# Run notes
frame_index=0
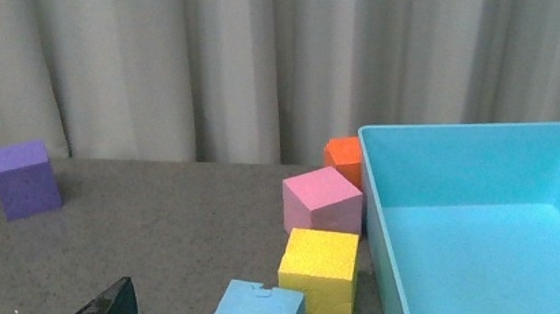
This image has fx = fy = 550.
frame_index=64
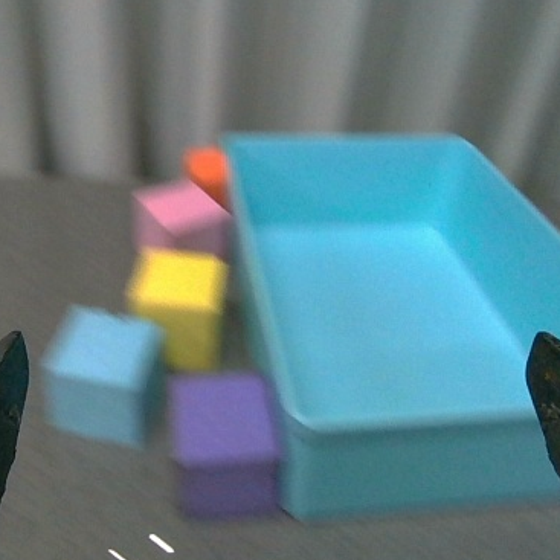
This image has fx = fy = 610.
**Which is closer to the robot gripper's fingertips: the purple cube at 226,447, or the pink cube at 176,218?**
The purple cube.

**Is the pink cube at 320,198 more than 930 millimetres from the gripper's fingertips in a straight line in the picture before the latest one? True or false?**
False.

